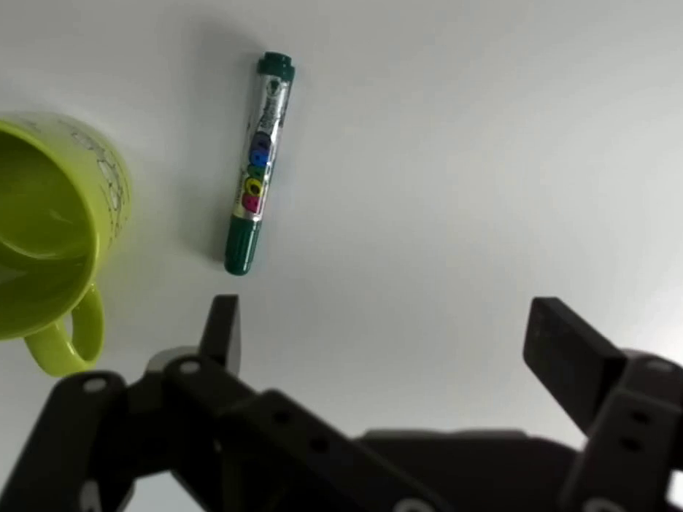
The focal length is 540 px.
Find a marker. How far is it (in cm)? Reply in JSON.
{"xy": [274, 66], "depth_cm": 27.1}
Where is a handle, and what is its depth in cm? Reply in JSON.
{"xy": [64, 357], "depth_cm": 23.4}
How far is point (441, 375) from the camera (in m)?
0.35
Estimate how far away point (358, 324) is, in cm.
33.3
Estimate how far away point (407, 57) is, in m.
0.29
